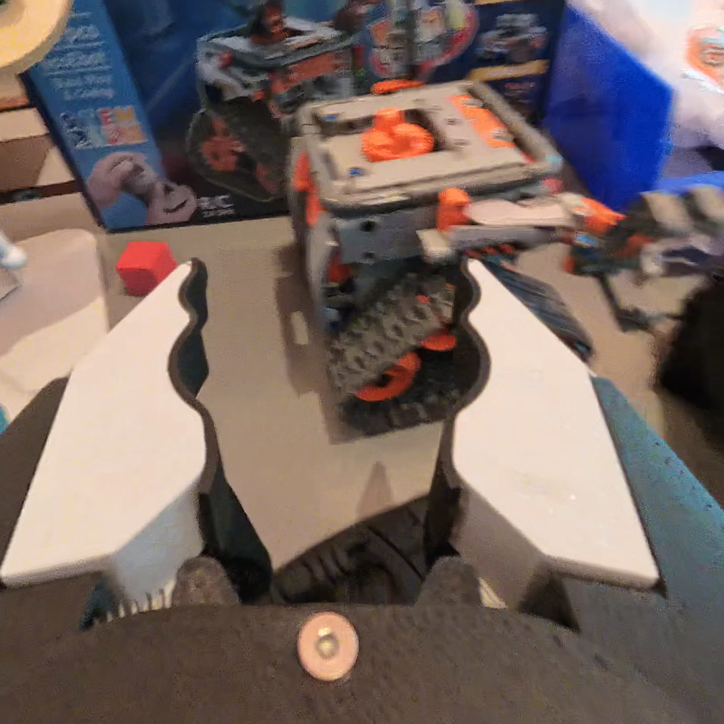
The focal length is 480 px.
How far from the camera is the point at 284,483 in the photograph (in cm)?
23.6

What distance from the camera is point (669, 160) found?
1.172 feet

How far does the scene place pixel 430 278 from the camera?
204 millimetres

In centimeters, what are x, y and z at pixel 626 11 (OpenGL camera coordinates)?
(16.5, 22.0, -29.0)

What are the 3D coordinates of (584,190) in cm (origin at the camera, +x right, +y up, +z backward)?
(16.5, 13.0, -35.8)

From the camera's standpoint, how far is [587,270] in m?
0.188

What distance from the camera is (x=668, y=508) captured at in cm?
7.2

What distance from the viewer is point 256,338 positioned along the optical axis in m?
0.286

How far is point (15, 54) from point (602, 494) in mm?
250

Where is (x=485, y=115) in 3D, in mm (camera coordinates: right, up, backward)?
(56, 112, -210)

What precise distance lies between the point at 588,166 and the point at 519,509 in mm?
351

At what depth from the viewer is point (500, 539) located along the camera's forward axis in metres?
0.069

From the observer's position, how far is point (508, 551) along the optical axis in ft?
0.224

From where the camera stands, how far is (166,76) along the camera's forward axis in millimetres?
263

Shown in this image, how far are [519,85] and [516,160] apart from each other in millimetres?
149

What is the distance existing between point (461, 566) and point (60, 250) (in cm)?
36.9
